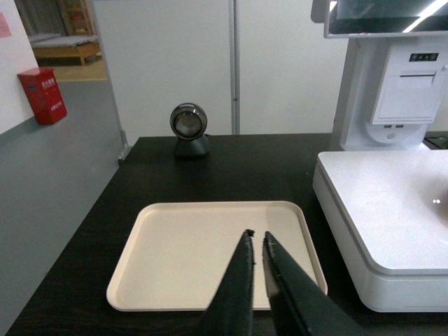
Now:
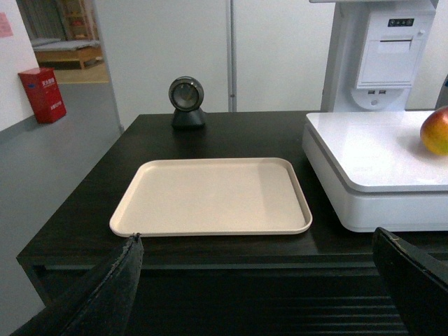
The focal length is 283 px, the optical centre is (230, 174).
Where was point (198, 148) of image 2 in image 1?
[201, 183]
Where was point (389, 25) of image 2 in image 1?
[411, 60]
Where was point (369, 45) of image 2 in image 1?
[388, 80]
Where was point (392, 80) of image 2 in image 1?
[411, 116]
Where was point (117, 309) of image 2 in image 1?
on the gripper
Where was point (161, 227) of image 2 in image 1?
[162, 296]
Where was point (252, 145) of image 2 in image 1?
[259, 180]
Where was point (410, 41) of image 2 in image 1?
[433, 76]
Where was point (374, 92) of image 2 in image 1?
[390, 126]
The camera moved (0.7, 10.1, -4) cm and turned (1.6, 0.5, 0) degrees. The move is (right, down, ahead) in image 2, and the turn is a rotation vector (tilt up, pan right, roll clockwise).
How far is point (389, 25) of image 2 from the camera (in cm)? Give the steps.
In image 1: (411, 60)
Lens distortion: small
Corrected for the turn = (411, 60) rotated by (-1.6, -0.5, 0) degrees = (406, 70)
Disparity in y = 70 − 25 = 45 px
Pixels from centre = 70 − 174 = -104 px
Depth = (focal length × move down − pixels from centre × move ahead) ÷ disparity = (283 × 10.1 − (-104) × (-4)) ÷ 45 = (2858.3 − 416) ÷ 45 = 2442.3 ÷ 45 = 54.3 cm
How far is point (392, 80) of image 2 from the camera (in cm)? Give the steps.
In image 1: (411, 116)
Lens distortion: small
Corrected for the turn = (411, 116) rotated by (-1.6, -0.5, 0) degrees = (407, 124)
Disparity in y = 124 − 80 = 44 px
Pixels from centre = 124 − 174 = -50 px
Depth = (focal length × move down − pixels from centre × move ahead) ÷ disparity = (283 × 10.1 − (-50) × (-4)) ÷ 44 = (2858.3 − 200) ÷ 44 = 2658.3 ÷ 44 = 60.4 cm
